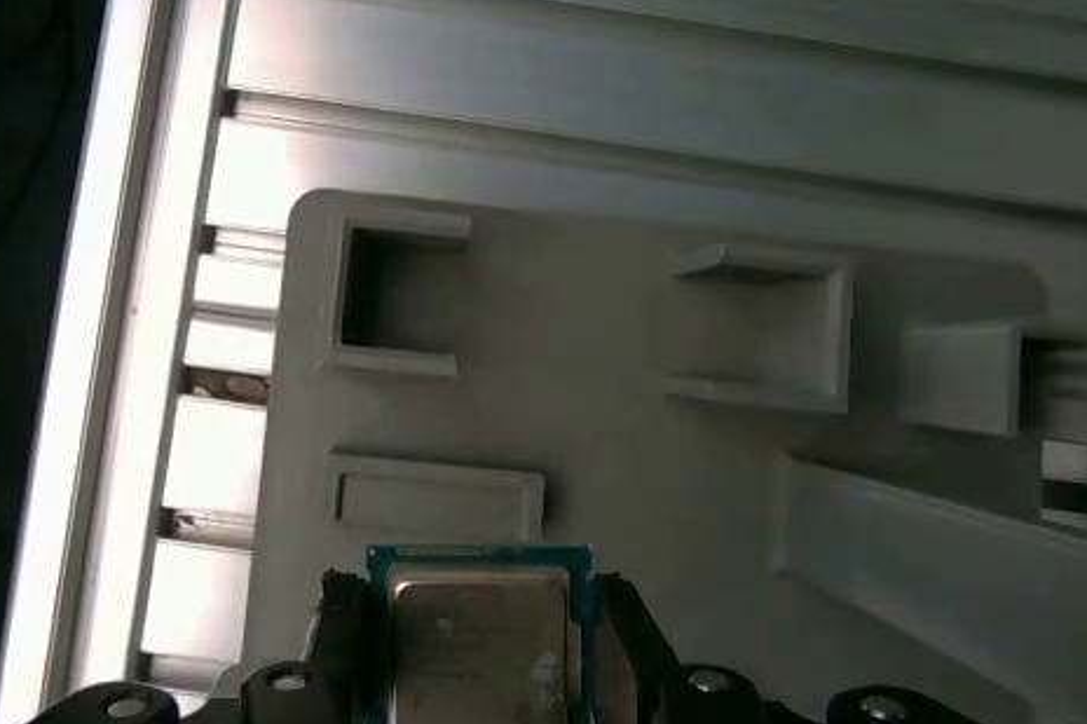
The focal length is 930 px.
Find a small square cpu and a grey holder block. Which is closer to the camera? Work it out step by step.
Small square cpu: at (488, 624), depth ≈ 14.9 cm
Grey holder block: at (774, 338), depth ≈ 25.1 cm
Depths: 14.9 < 25.1
Closer: small square cpu
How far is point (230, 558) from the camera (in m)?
0.256
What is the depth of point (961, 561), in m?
0.172
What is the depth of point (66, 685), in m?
0.253
